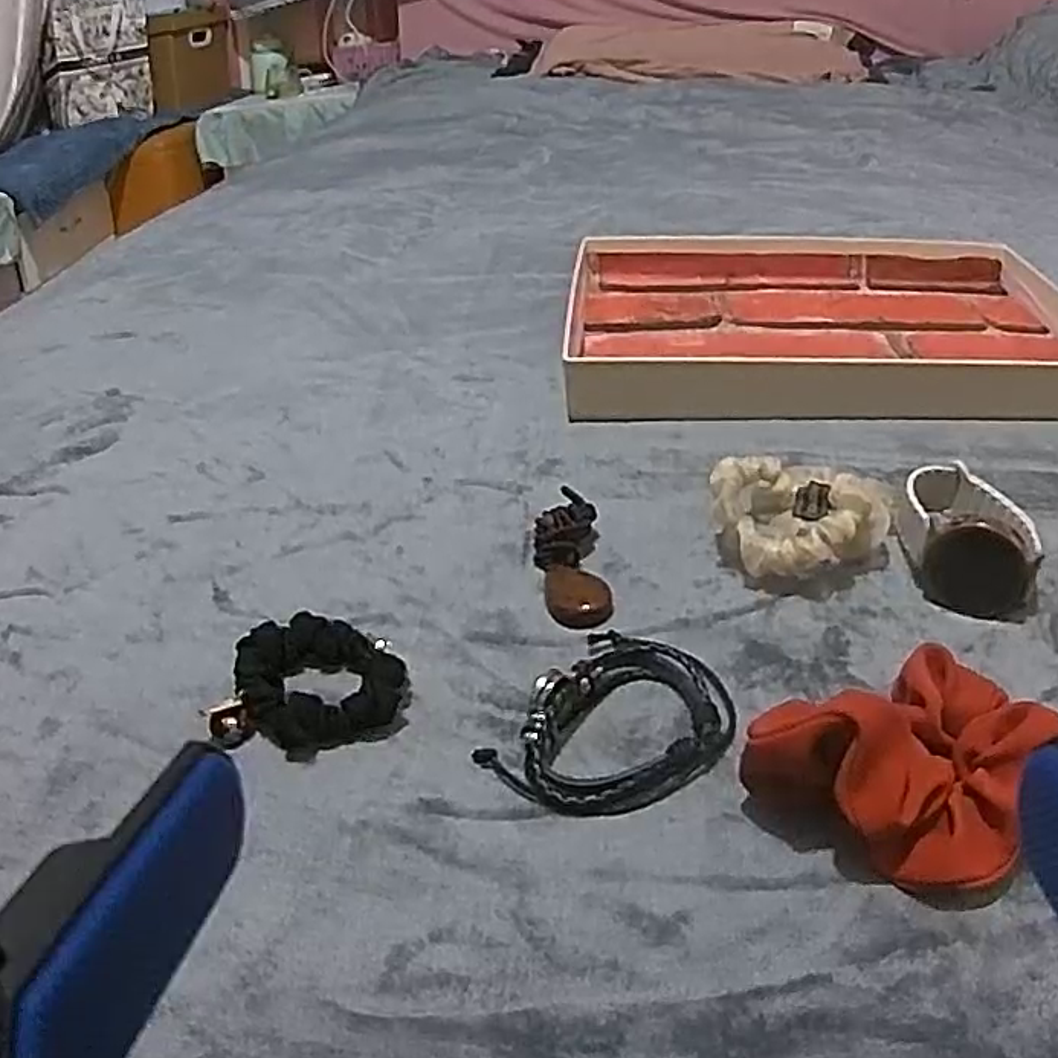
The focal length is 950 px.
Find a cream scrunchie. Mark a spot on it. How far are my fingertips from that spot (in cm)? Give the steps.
Where the fingertips would meet: at (625, 712), depth: about 13.1 cm
Cream scrunchie: at (771, 542), depth: about 36.5 cm
Forward = object depth - fingertip depth = 36.5 - 13.1 = 23.4 cm
Right of the fingertips: about 5.7 cm
Down from the fingertips: about -0.5 cm
Total distance = sqrt(forward^2 + right^2 + down^2) = sqrt(23.4^2 + 5.7^2 + (-0.5)^2) = 24.1 cm
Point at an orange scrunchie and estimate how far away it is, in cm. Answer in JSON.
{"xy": [924, 770], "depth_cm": 24.1}
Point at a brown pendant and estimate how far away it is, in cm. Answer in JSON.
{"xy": [576, 597], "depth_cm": 36.8}
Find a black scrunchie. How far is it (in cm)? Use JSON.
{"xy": [304, 721], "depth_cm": 29.4}
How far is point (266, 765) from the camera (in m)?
0.289
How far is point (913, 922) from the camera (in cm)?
22.8
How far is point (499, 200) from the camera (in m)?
0.929
